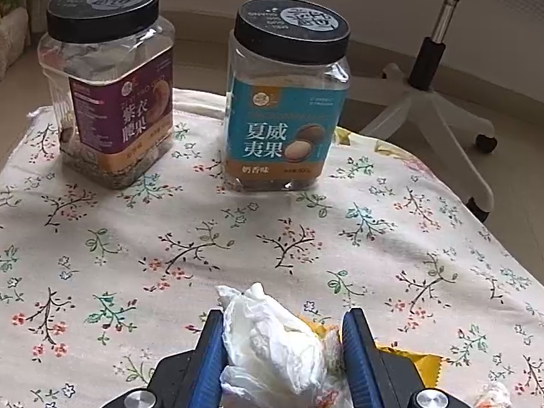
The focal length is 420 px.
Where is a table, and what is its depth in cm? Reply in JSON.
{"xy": [39, 247], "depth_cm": 30.0}
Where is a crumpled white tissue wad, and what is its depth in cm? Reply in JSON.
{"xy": [282, 374], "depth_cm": 9.9}
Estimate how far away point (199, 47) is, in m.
1.12
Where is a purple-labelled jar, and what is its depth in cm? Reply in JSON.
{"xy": [113, 79], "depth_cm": 27.8}
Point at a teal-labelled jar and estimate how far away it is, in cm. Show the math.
Location: (287, 99)
Opposite edges: (230, 91), (346, 99)
Apparent span = √((346 - 230)² + (99 - 91)²) = 116 px
True span ≈ 9.3 cm
Distance from the camera = focal length · true span / apparent span = 420 · 9.3 / 116 = 33.7 cm
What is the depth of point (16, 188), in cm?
33.1
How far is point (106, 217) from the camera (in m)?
0.33
